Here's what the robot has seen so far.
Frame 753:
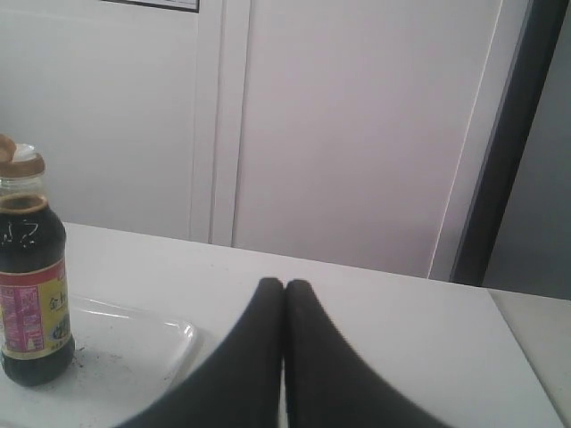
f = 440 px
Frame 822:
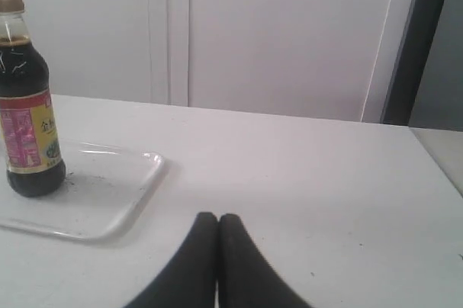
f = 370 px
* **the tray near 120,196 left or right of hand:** left
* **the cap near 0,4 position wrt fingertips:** 20.7 cm left, 6.9 cm up and 29.2 cm forward
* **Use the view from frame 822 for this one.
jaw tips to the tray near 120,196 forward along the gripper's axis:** 31.5 cm
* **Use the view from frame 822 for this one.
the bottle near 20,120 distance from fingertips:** 36.5 cm
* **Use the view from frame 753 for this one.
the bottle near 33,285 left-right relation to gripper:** left
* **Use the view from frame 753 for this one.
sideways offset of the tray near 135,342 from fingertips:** 16.7 cm left
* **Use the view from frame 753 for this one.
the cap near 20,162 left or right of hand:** left
